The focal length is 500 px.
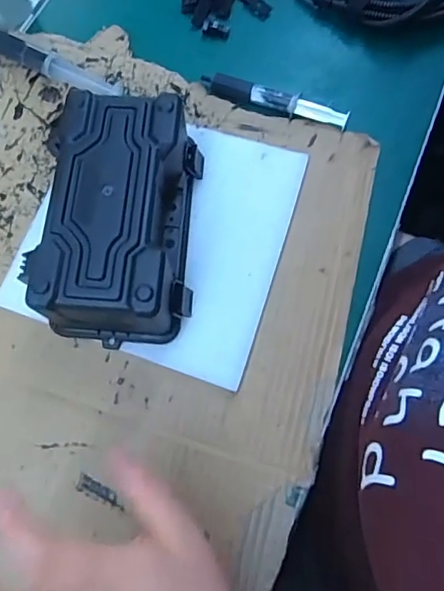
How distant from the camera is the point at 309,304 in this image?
40.0 cm

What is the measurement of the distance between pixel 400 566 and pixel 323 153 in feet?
0.963

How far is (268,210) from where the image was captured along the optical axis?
41.0cm

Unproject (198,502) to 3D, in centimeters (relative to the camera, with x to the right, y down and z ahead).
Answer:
(-1.8, 13.5, 37.2)

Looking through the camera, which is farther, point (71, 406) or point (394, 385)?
point (71, 406)

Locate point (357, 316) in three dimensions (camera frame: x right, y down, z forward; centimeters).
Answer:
(10.2, 1.1, 40.0)

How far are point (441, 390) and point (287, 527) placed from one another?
0.166 meters

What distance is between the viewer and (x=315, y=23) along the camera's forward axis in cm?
45.9

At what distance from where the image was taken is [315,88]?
0.446 meters

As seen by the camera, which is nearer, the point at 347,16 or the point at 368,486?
the point at 368,486

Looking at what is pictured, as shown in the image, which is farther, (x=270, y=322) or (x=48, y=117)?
(x=48, y=117)

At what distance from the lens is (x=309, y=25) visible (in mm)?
460

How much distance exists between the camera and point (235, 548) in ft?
1.202

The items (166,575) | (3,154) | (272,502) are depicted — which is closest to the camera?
(166,575)

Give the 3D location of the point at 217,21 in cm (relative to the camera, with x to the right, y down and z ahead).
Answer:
(-0.4, -26.5, 44.4)

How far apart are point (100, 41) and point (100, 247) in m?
0.252

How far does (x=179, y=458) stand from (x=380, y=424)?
0.506 feet

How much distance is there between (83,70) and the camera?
16.85 inches

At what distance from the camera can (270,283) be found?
398 millimetres

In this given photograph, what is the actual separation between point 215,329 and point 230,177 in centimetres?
12.7

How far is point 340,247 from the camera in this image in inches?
16.11

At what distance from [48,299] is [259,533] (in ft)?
0.687

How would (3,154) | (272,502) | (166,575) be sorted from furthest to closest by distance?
1. (3,154)
2. (272,502)
3. (166,575)
